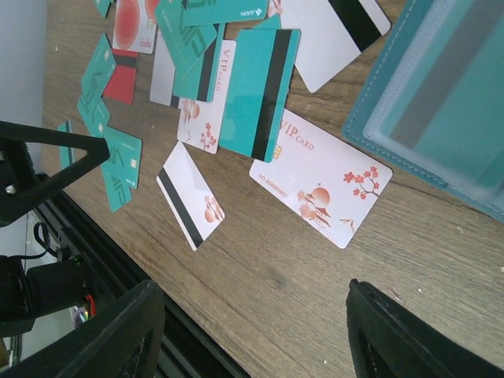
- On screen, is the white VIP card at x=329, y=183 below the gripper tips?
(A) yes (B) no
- (B)
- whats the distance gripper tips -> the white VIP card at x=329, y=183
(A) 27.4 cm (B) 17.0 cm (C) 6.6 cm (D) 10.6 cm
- (D)
